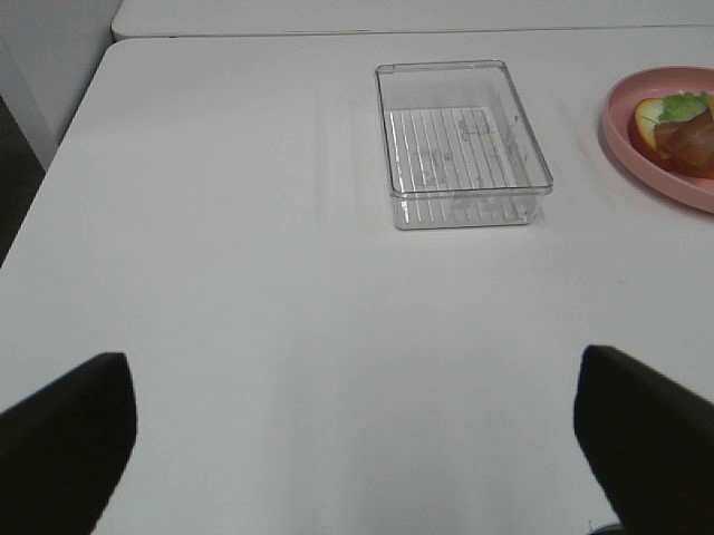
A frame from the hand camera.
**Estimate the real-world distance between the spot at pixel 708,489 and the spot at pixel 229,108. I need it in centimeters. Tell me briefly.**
From the spot at pixel 708,489 to the spot at pixel 229,108 it is 57.8 cm.

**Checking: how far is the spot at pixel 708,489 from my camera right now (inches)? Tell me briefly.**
The range from the camera to the spot at pixel 708,489 is 3.2 in.

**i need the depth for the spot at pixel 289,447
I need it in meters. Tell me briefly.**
The camera is separated from the spot at pixel 289,447 by 0.356 m.

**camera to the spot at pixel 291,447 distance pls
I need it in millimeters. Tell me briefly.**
Along the camera's viewing axis, the spot at pixel 291,447 is 356 mm out.

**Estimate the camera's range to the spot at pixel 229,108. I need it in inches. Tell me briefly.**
From the lens, the spot at pixel 229,108 is about 23.5 in away.

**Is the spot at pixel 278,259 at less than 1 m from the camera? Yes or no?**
yes

